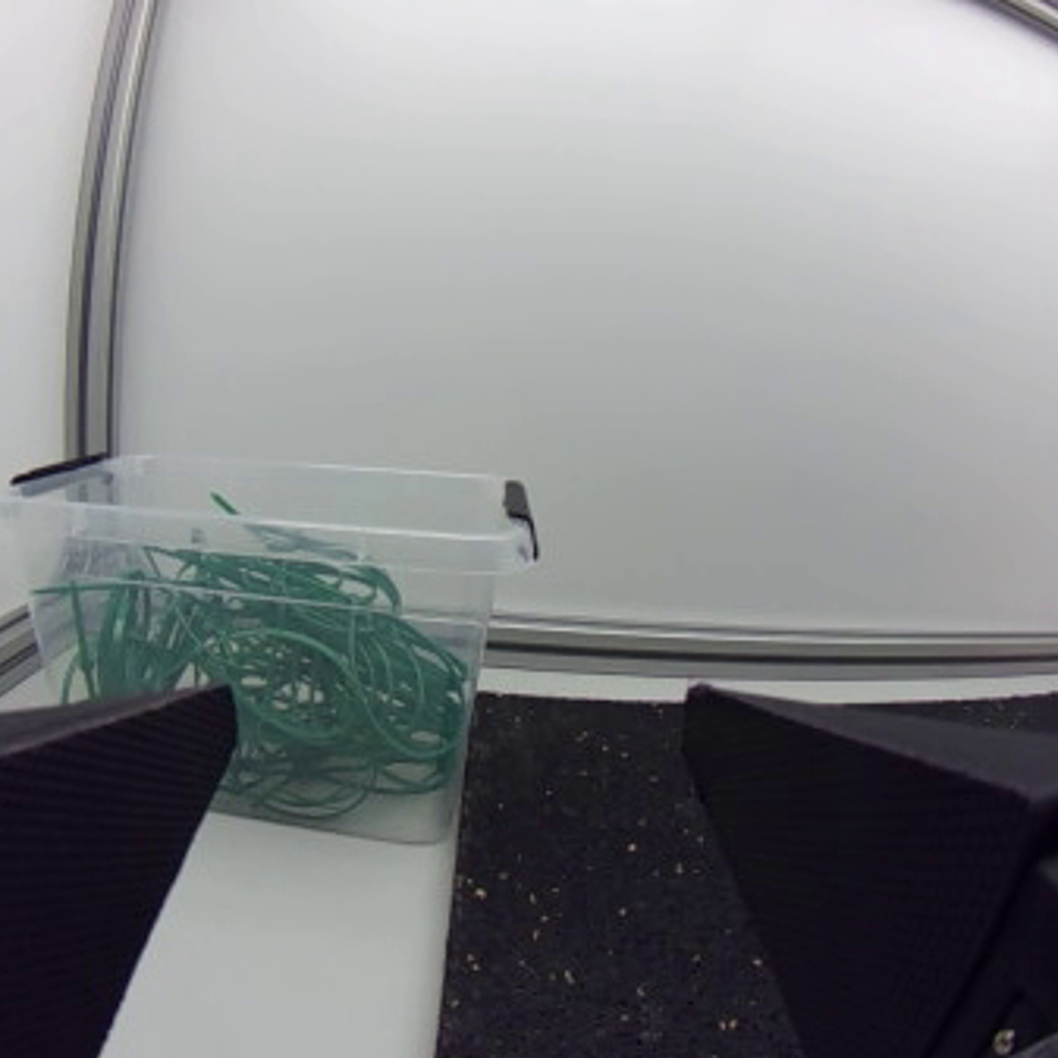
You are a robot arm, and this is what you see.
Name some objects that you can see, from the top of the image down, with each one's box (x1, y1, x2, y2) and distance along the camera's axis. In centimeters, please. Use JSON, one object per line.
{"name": "clear plastic bin", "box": [3, 455, 537, 841], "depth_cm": 31.4}
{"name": "green cable", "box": [35, 524, 468, 819], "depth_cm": 32.9}

